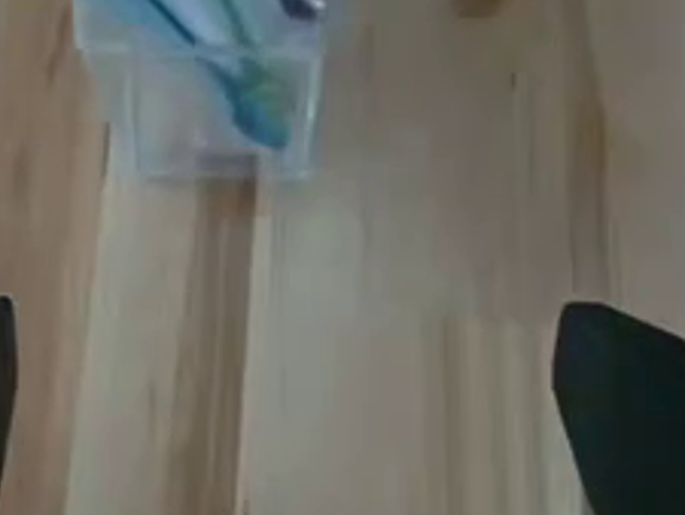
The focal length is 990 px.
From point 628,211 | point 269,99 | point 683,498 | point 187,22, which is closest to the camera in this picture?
point 683,498

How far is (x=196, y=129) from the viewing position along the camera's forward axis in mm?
269

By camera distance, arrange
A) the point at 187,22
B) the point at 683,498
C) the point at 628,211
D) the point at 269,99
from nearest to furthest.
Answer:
the point at 683,498, the point at 187,22, the point at 269,99, the point at 628,211

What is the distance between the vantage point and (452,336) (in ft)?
0.92

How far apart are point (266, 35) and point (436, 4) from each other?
0.08 meters

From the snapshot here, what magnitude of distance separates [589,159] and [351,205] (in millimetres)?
70

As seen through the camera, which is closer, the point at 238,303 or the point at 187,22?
the point at 187,22

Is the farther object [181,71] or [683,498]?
[181,71]

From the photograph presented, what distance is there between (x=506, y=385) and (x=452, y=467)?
0.03m

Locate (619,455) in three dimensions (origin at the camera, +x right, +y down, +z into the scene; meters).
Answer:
(0.026, 0.019, 0.100)

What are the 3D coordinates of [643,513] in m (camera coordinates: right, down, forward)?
(0.027, 0.023, 0.096)

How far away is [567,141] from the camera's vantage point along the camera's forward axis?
0.980 feet

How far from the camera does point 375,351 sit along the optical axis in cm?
27.6

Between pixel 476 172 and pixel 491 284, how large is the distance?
3.4cm

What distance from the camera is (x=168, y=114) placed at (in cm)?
26.2

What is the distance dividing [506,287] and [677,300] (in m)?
0.05

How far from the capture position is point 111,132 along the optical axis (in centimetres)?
28.6

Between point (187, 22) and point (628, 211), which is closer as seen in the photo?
point (187, 22)

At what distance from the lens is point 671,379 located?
0.299 ft

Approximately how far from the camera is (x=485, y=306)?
282 mm

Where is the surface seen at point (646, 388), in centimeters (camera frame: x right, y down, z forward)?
(2.7, 1.1, 9.4)

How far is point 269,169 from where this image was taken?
28.6 cm

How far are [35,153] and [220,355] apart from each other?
0.08 metres
